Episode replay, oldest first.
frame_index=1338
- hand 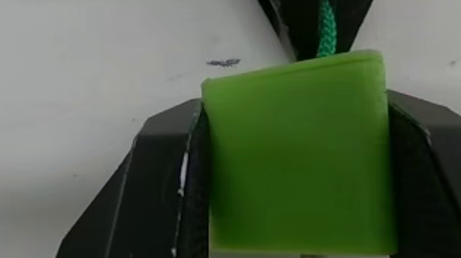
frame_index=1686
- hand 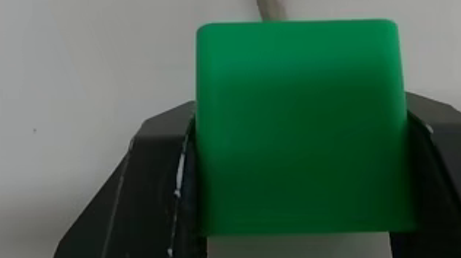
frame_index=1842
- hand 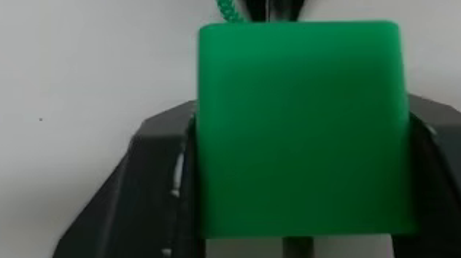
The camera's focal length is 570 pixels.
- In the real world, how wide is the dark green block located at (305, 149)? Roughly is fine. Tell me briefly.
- It measures about 3 centimeters.
